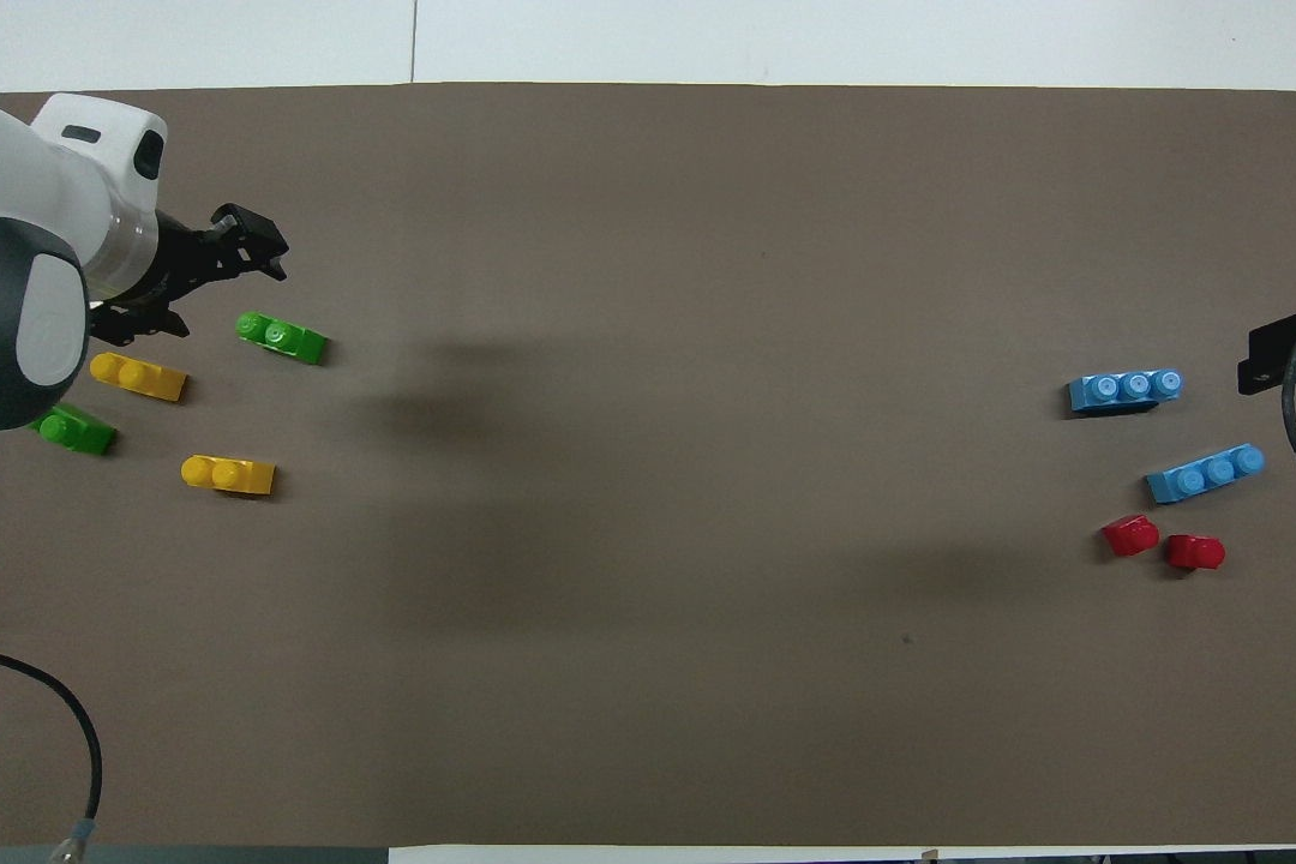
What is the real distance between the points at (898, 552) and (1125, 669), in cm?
25.8
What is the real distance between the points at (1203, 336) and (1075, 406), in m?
0.16
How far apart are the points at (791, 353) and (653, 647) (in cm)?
33.6
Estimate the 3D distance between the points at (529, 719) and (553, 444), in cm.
27.7
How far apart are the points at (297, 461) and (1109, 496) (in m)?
0.84
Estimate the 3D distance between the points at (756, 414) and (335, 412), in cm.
43.9
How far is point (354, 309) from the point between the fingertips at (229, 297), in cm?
17.3
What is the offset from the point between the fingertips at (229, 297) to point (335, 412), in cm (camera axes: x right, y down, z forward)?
1.3, 9.5, 15.2
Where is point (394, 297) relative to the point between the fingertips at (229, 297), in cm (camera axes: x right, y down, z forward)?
6.6, -2.8, 17.0
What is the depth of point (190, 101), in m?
0.91
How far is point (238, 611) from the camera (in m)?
0.84
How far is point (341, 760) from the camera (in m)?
0.81
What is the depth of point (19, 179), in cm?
42.5
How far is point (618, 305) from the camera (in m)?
0.88
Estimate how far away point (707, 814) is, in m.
0.81
